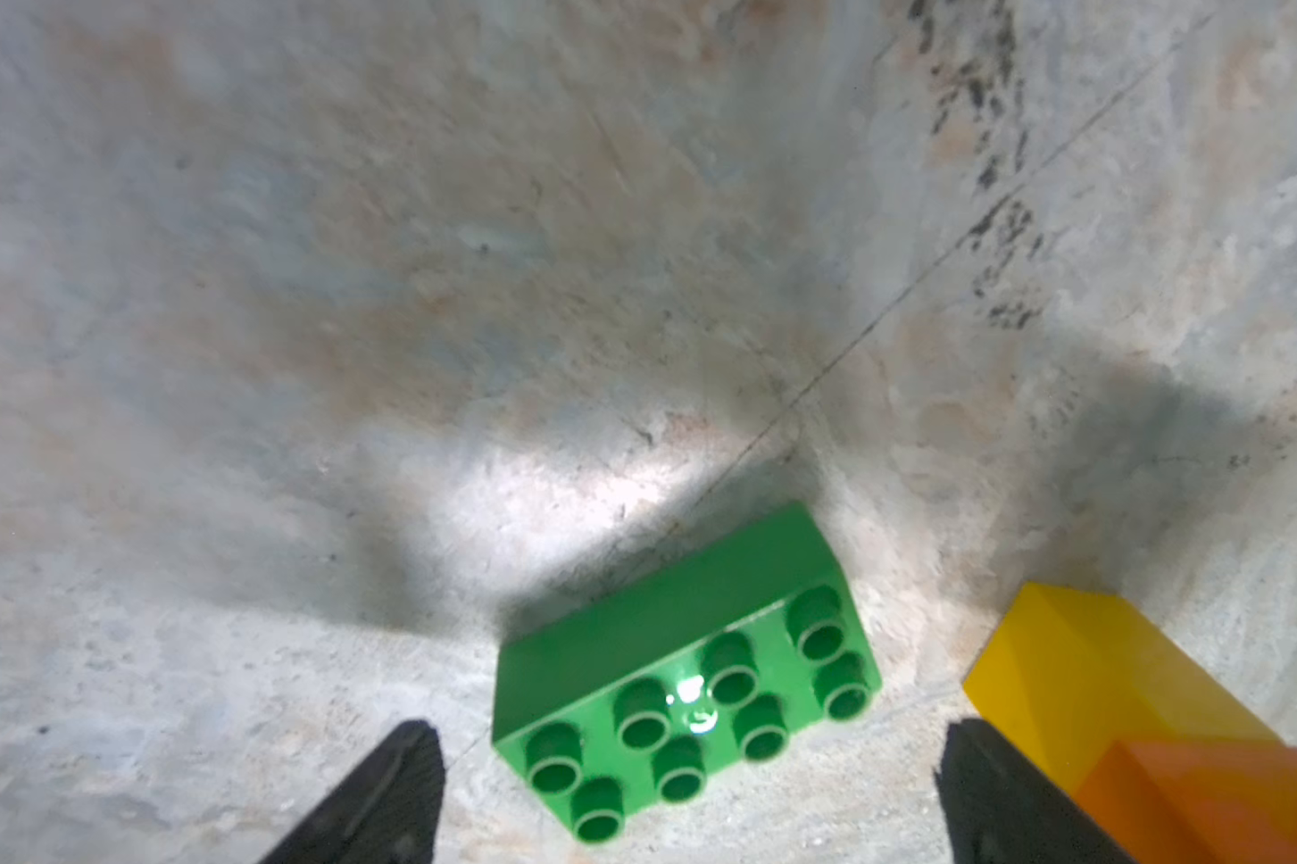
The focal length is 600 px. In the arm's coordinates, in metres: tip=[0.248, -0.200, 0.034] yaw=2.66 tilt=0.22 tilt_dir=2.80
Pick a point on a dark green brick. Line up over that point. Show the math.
Dark green brick: at (685, 681)
Where the gripper would land: (681, 696)
Offset right in the image ≈ 0.001 m
Offset up in the image ≈ 0.003 m
Image right, in the arm's axes = (cos(yaw), sin(yaw)) = (cos(2.66), sin(2.66)) = (-0.886, 0.463)
Image up, in the arm's axes = (-sin(yaw), cos(yaw)) = (-0.463, -0.886)
Move = offset right · image right + offset up · image up = 0.001 · (-0.886, 0.463) + 0.003 · (-0.463, -0.886) = (-0.002, -0.002) m
New position = tip + move = (0.248, -0.200) + (-0.002, -0.002) = (0.246, -0.202) m
Length of the move = √((-0.002)² + (-0.002)²) = 0.003 m
Lined up already (within 0.02 m)? 0.003 < 0.02, so yes
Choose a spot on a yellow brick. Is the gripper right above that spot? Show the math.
Yellow brick: at (1051, 669)
Where the gripper would land: (681, 696)
Offset right in the image ≈ 0.079 m
Offset up in the image ≈ -0.015 m, ignoring height (the point only appears above the landing spot because of the viewpoint)
Image right, in the arm's axes = (cos(yaw), sin(yaw)) = (cos(2.66), sin(2.66)) = (-0.886, 0.463)
Image up, in the arm's axes = (-sin(yaw), cos(yaw)) = (-0.463, -0.886)
Move = offset right · image right + offset up · image up = 0.079 · (-0.886, 0.463) + (-0.015) · (-0.463, -0.886) = (-0.063, 0.050) m
New position = tip + move = (0.248, -0.200) + (-0.063, 0.050) = (0.185, -0.150) m
Length of the move = √((-0.063)² + 0.050²) = 0.080 m
Lined up (within 0.02 m)? 0.080 ≥ 0.02, so no
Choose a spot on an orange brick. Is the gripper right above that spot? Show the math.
Orange brick: at (1235, 810)
Where the gripper would land: (681, 696)
Offset right in the image ≈ 0.080 m
Offset up in the image ≈ -0.006 m
Image right, in the arm's axes = (cos(yaw), sin(yaw)) = (cos(2.66), sin(2.66)) = (-0.886, 0.463)
Image up, in the arm's axes = (-sin(yaw), cos(yaw)) = (-0.463, -0.886)
Move = offset right · image right + offset up · image up = 0.080 · (-0.886, 0.463) + (-0.006) · (-0.463, -0.886) = (-0.068, 0.042) m
New position = tip + move = (0.248, -0.200) + (-0.068, 0.042) = (0.180, -0.158) m
Length of the move = √((-0.068)² + 0.042²) = 0.080 m
Lined up (within 0.02 m)? 0.080 ≥ 0.02, so no
